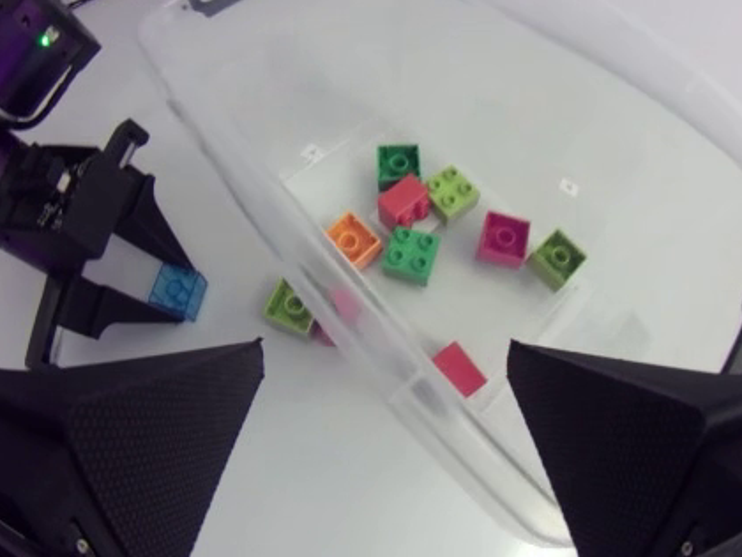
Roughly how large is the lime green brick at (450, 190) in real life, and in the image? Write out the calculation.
Real size ≈ 3.5 cm
Endpoints: (440, 174), (464, 213)
Size in the image = √((464 - 440)² + (213 - 174)²) = 46 px
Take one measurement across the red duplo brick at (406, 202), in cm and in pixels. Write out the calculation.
Real size ≈ 3.6 cm
Endpoints: (382, 220), (424, 190)
Size in the image = √((424 - 382)² + (220 - 190)²) = 52 px
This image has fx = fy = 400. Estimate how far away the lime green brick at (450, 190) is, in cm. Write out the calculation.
Depth = focal length · real size / size in the image = 400 · 3.5 / 46 = 30.4 cm
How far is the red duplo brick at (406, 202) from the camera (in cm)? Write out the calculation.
Depth = focal length · real size / size in the image = 400 · 3.6 / 52 = 27.7 cm
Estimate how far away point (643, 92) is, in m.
0.46
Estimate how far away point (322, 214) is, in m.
0.30
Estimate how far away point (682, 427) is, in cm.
4.0
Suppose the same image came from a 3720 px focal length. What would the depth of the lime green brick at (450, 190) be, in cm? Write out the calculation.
Depth = focal length · real size / size in the image = 3720 · 3.5 / 46 = 283.0 cm
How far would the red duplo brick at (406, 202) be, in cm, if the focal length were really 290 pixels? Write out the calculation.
Depth = focal length · real size / size in the image = 290 · 3.6 / 52 = 20.1 cm
